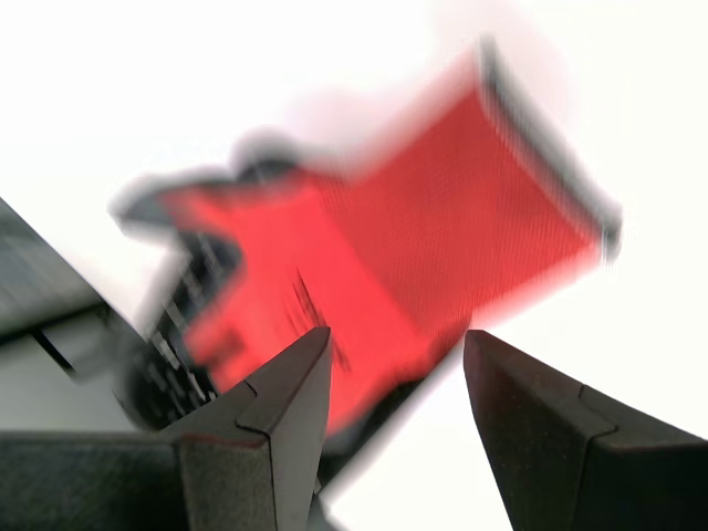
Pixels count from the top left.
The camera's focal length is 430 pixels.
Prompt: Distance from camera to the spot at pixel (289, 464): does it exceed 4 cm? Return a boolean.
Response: true

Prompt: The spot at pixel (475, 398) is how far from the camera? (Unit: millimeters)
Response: The spot at pixel (475, 398) sits about 96 mm away.

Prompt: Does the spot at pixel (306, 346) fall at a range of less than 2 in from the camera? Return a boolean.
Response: false

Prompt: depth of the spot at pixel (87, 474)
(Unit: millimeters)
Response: Maybe 35 mm.

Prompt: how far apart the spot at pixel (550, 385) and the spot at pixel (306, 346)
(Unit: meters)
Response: Around 0.048 m, point to point.

